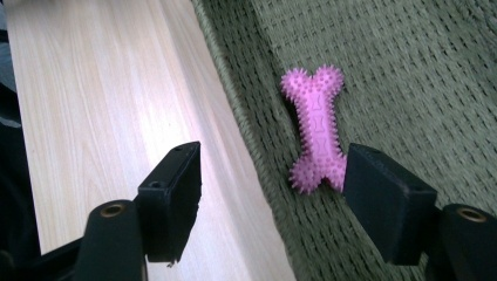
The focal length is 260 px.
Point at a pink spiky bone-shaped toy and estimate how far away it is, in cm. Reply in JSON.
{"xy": [317, 128], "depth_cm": 22.6}
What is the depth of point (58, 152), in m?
0.286
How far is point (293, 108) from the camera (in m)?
0.262
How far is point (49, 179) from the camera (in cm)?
28.0
